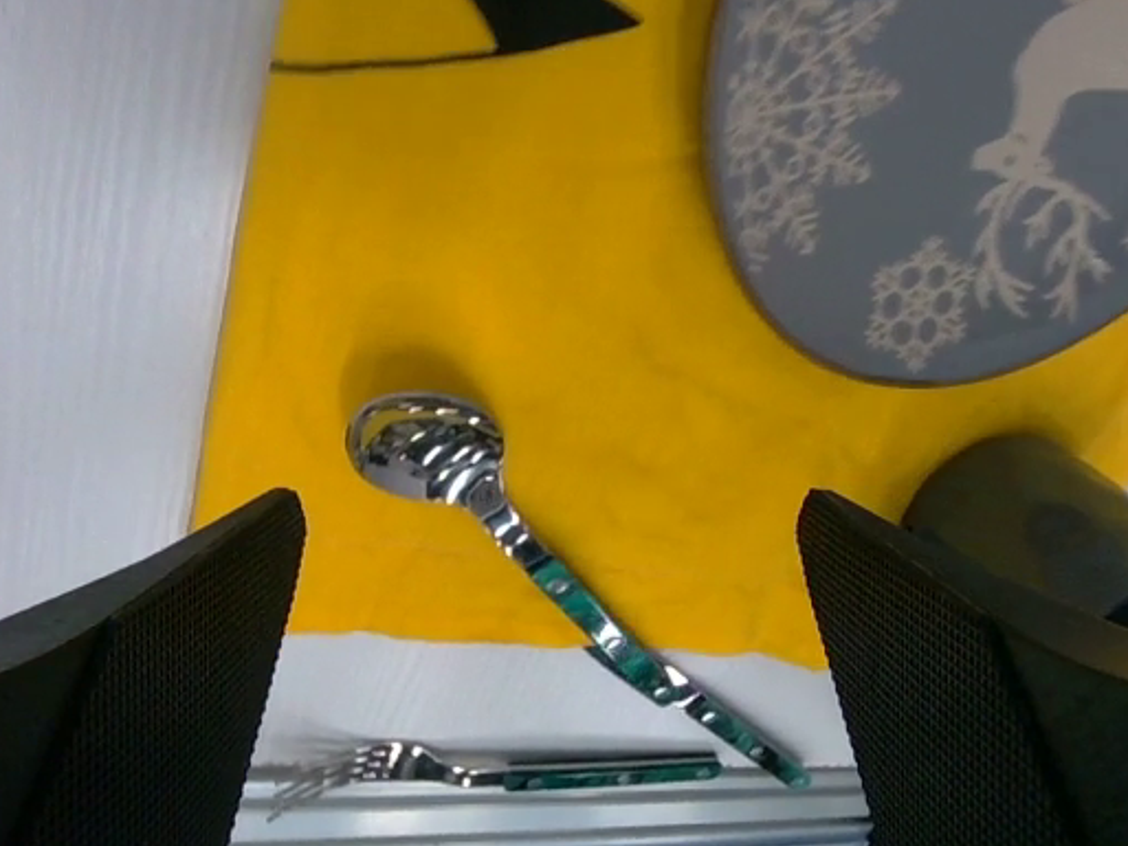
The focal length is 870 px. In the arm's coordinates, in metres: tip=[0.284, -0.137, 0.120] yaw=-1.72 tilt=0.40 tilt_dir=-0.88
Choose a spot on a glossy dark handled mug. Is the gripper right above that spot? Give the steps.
Glossy dark handled mug: at (1012, 502)
Spot straight below the gripper: (443, 268)
Error right in the image: about 0.199 m
Error up in the image: about -0.106 m
Image right, in the arm's axes = (cos(yaw), sin(yaw)) = (cos(-1.72), sin(-1.72)) = (-0.149, -0.989)
Image up, in the arm's axes = (-sin(yaw), cos(yaw)) = (0.989, -0.149)
Move = error right * image right + error up * image up = 0.199 * (-0.149, -0.989) + (-0.106) * (0.989, -0.149) = (-0.134, -0.181) m
New position = tip + move = (0.284, -0.137) + (-0.134, -0.181) = (0.150, -0.318) m
Length of the move = sqrt((-0.134)^2 + (-0.181)^2) = 0.225 m
Lined up (within 0.02 m)? 0.225 >= 0.02, so no
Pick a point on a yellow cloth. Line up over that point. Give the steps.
Yellow cloth: at (489, 231)
Spot straight below the gripper: (443, 268)
Error right in the image: about 0.013 m
Error up in the image: about 0.009 m
Image right, in the arm's axes = (cos(yaw), sin(yaw)) = (cos(-1.72), sin(-1.72)) = (-0.149, -0.989)
Image up, in the arm's axes = (-sin(yaw), cos(yaw)) = (0.989, -0.149)
Move = error right * image right + error up * image up = 0.013 * (-0.149, -0.989) + 0.009 * (0.989, -0.149) = (0.007, -0.014) m
New position = tip + move = (0.284, -0.137) + (0.007, -0.014) = (0.291, -0.151) m
Length of the move = sqrt(0.007^2 + (-0.014)^2) = 0.016 m
Lined up to begin with (within 0.02 m)? 0.016 < 0.02, so yes
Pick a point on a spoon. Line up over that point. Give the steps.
Spoon: at (425, 447)
Spot straight below the gripper: (443, 268)
Error right in the image: about -0.011 m
Error up in the image: about -0.047 m
Image right, in the arm's axes = (cos(yaw), sin(yaw)) = (cos(-1.72), sin(-1.72)) = (-0.149, -0.989)
Image up, in the arm's axes = (-sin(yaw), cos(yaw)) = (0.989, -0.149)
Move = error right * image right + error up * image up = -0.011 * (-0.149, -0.989) + (-0.047) * (0.989, -0.149) = (-0.045, 0.018) m
New position = tip + move = (0.284, -0.137) + (-0.045, 0.018) = (0.239, -0.119) m
Length of the move = sqrt((-0.045)^2 + 0.018^2) = 0.048 m
Lined up to begin with (within 0.02 m)? 0.048 >= 0.02, so no
